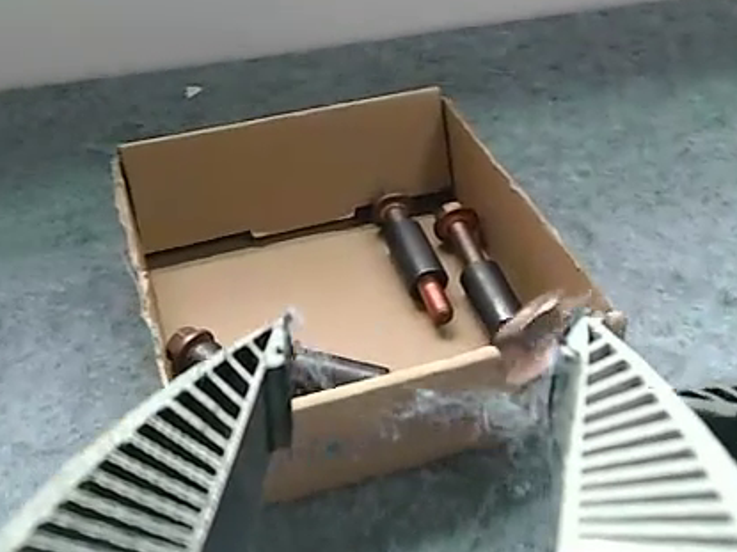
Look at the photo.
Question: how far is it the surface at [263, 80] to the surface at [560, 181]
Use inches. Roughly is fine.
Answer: Approximately 7 in.

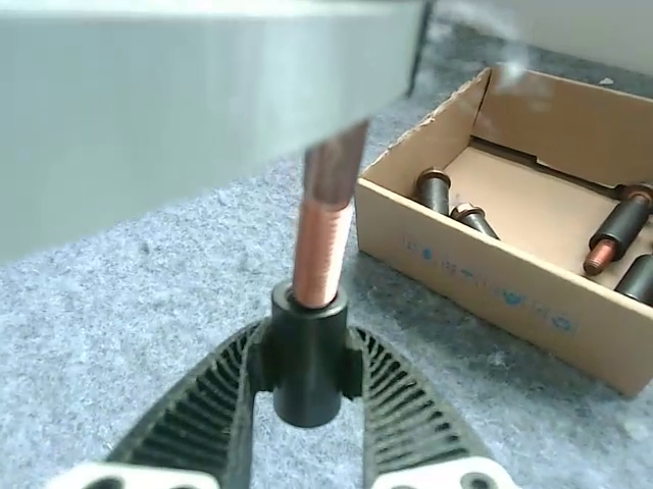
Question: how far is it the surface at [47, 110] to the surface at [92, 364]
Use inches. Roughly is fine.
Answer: Approximately 9 in.

